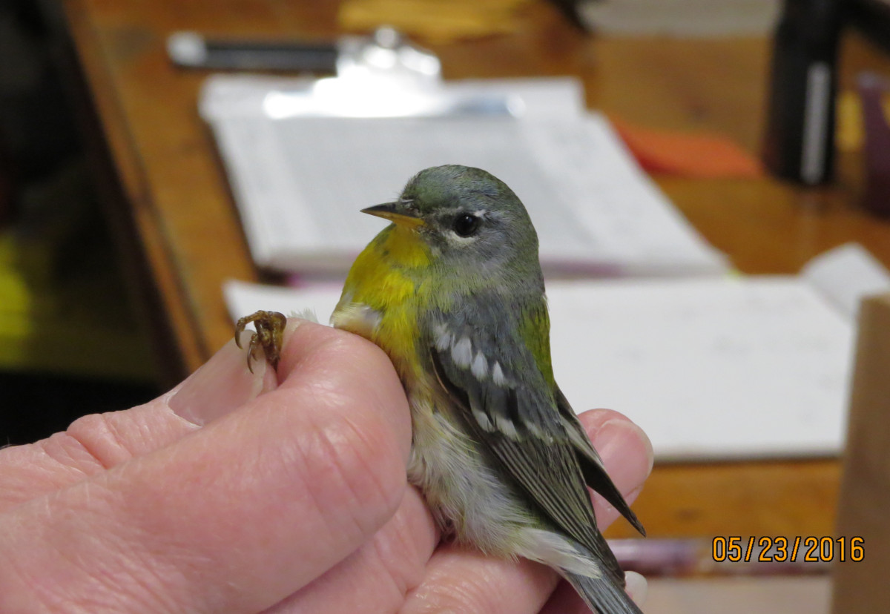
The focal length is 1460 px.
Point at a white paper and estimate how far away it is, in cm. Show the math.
Location: (684, 360)
Edges: (225, 289), (844, 383)
Span in pixels = √((844 − 225)² + (383 − 289)²) = 626 px
Physical span ≈ 23.8 cm
Depth = focal length × physical span ÷ span in pixels = 1460 × 23.8 ÷ 626 = 55.5 cm
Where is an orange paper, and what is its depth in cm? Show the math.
Location: (686, 153)
Edges: (615, 128), (762, 170)
Span in pixels = √((762 − 615)² + (170 − 128)²) = 153 px
Physical span ≈ 7.5 cm
Depth = focal length × physical span ÷ span in pixels = 1460 × 7.5 ÷ 153 = 71.6 cm
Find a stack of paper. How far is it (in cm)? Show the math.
Location: (450, 123)
Edges: (219, 141), (721, 254)
Span in pixels = √((721 − 219)² + (254 − 141)²) = 515 px
Physical span ≈ 23.5 cm
Depth = focal length × physical span ÷ span in pixels = 1460 × 23.5 ÷ 515 = 66.6 cm
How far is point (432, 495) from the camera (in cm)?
41.9
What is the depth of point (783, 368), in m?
0.556
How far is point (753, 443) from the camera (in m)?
0.512
